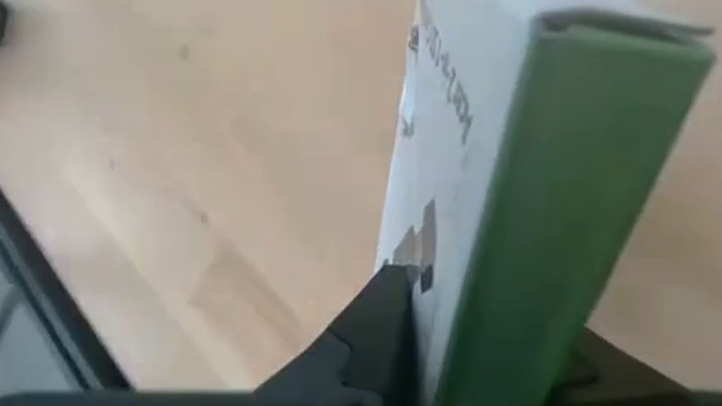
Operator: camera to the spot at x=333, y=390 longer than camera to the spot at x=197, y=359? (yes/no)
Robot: No
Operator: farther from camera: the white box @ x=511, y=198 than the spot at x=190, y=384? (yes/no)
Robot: No
